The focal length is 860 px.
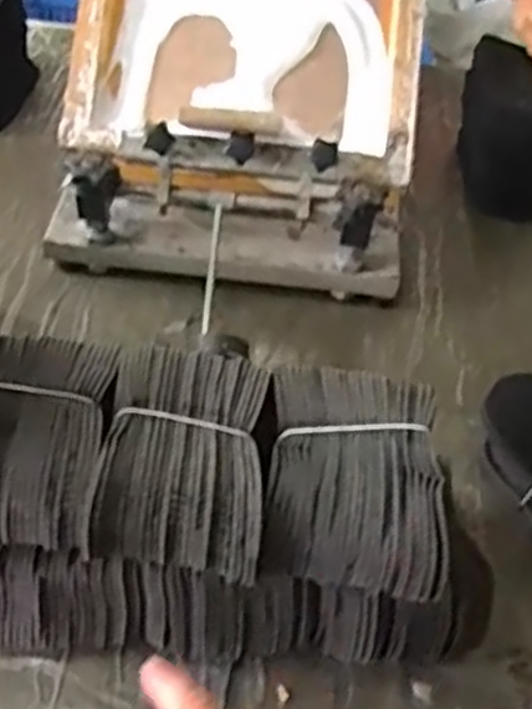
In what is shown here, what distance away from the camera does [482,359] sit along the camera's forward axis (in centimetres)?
85.1

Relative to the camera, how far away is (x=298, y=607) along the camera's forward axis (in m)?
0.609

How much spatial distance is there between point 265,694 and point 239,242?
1.399 ft

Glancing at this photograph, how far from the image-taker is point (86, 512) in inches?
21.14

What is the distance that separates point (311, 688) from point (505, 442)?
24.9 centimetres

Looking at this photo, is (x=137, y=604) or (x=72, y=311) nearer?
(x=137, y=604)

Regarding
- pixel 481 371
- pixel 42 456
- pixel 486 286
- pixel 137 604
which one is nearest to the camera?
pixel 42 456

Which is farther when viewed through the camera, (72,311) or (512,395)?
(72,311)

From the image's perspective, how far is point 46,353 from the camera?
23.89 inches

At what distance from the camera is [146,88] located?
2.876ft

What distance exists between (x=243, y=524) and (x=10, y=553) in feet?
0.540

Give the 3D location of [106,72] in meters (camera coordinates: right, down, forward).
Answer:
(-0.169, -0.298, 0.878)

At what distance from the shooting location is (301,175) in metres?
0.825

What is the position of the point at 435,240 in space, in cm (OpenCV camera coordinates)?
(19.2, -13.0, 96.3)

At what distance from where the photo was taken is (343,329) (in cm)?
87.1

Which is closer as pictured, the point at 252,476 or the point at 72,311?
the point at 252,476

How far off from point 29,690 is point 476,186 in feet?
2.302

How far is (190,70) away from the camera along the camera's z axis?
879mm

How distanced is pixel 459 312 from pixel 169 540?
18.44 inches

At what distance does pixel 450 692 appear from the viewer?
2.127 ft

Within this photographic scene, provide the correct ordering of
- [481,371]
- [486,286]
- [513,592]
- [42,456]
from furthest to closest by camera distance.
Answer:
[486,286], [481,371], [513,592], [42,456]

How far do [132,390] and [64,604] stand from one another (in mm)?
154

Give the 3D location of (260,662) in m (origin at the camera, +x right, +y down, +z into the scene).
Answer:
(-0.004, 0.222, 0.643)
